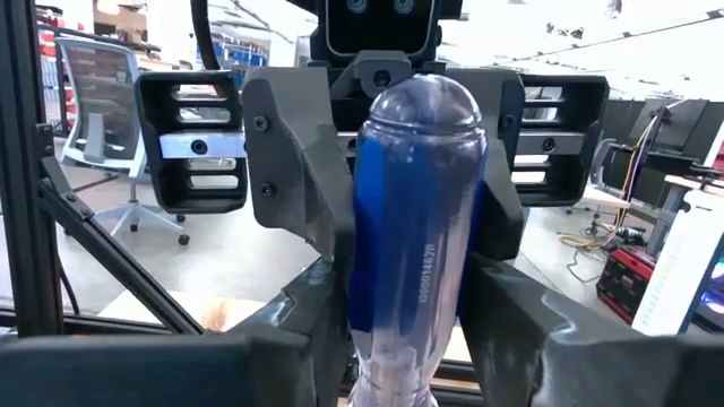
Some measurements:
what's the real distance the surface at (554, 223) to the dome at (425, 107)
(in m) Answer in JSON.
Answer:
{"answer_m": 4.41}
Could you work out the distance between the surface at (709, 310) and the surface at (120, 102), in m? Answer in JSON.
Answer:
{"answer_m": 3.62}
Quick one: depth of the surface at (240, 304), in m? Answer in JSON.
Answer:
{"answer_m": 0.62}
Of the surface at (458, 349) and the dome at (425, 107), which lies nearer to the camera? Answer in JSON.
Answer:
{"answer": "dome at (425, 107)"}
the depth at the surface at (554, 223), in m? Answer in JSON.
Answer:
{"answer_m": 3.94}
For this image, determine the depth of the surface at (628, 187). (in m) Answer in JSON.
Answer:
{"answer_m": 3.27}
